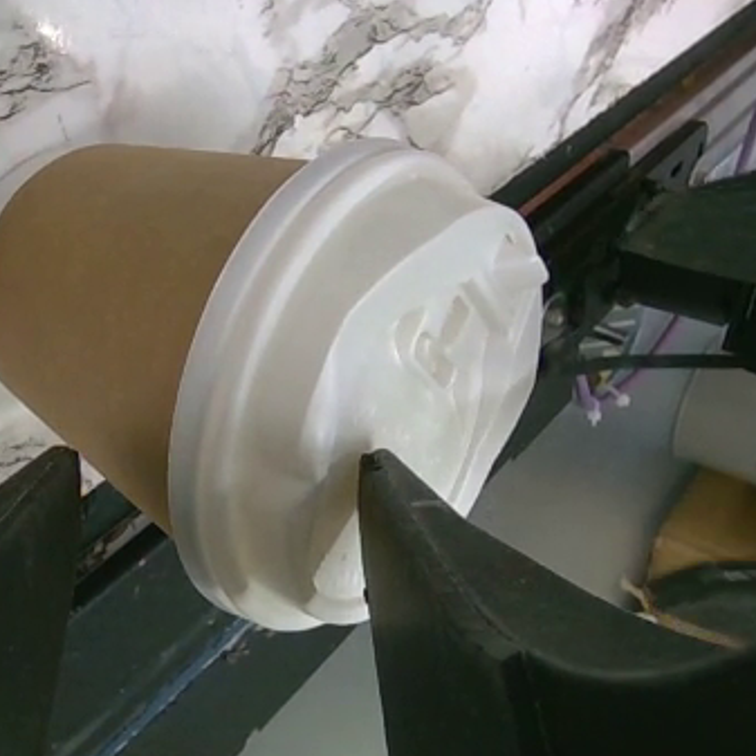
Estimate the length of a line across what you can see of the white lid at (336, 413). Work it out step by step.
Actual size ≈ 8.2 cm
Edge pixels: (236, 614), (456, 173)
Size in the image = √((456 - 236)² + (614 - 173)²) = 493 px
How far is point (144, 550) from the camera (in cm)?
27.7
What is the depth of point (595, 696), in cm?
4.5
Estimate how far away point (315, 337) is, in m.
0.125
